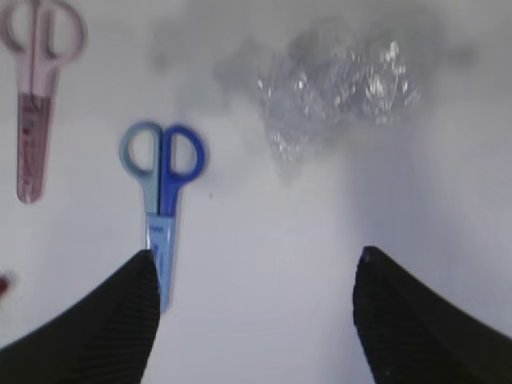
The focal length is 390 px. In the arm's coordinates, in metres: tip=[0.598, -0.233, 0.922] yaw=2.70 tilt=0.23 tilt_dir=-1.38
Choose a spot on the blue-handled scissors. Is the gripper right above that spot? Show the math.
Blue-handled scissors: at (162, 180)
Spot straight below the gripper: (278, 170)
Offset right in the image ≈ -0.072 m
Offset up in the image ≈ -0.007 m
Image right, in the arm's axes = (cos(yaw), sin(yaw)) = (cos(2.70), sin(2.70)) = (-0.904, 0.427)
Image up, in the arm's axes = (-sin(yaw), cos(yaw)) = (-0.427, -0.904)
Move = offset right · image right + offset up · image up = -0.072 · (-0.904, 0.427) + (-0.007) · (-0.427, -0.904) = (0.068, -0.024) m
Goal = tip + move = (0.598, -0.233) + (0.068, -0.024) = (0.666, -0.257) m
Distance to move = √(0.068² + (-0.024)²) = 0.072 m
Lined up (within 0.02 m)? 0.072 ≥ 0.02, so no
